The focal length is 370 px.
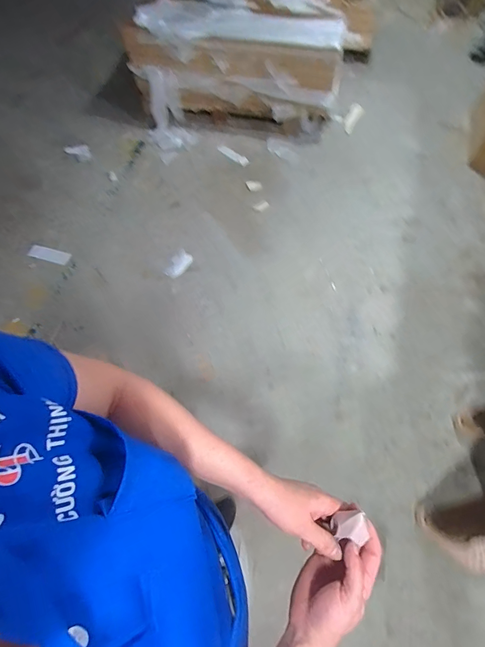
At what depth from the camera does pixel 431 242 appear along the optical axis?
1.800 metres

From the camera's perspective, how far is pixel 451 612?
3.414ft

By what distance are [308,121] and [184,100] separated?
729mm

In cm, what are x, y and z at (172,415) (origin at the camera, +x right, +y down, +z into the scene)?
(-7.8, 10.2, 40.5)

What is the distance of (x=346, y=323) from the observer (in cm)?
158.6

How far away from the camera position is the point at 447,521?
1.080 meters

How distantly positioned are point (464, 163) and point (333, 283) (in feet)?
3.697

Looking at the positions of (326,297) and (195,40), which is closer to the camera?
(326,297)

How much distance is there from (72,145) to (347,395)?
188.5 cm

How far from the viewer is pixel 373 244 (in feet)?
6.008

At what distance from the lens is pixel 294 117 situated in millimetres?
2112

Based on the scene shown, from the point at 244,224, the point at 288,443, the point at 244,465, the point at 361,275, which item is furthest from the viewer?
the point at 244,224

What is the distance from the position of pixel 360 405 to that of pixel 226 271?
80.7cm

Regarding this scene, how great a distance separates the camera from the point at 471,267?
1699 mm

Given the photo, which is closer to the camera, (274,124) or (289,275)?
(289,275)

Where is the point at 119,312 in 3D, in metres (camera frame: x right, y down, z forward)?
(-0.537, -0.049, 1.592)

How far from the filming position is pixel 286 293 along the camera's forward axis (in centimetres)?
163.2

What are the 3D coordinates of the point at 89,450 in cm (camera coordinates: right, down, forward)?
(-10.0, 8.3, 23.9)

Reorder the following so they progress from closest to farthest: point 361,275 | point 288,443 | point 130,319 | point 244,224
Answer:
point 288,443 → point 130,319 → point 361,275 → point 244,224

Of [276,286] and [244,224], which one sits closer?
[276,286]

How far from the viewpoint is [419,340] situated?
5.189 feet

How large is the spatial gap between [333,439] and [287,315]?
532 mm

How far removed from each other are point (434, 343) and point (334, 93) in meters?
1.457
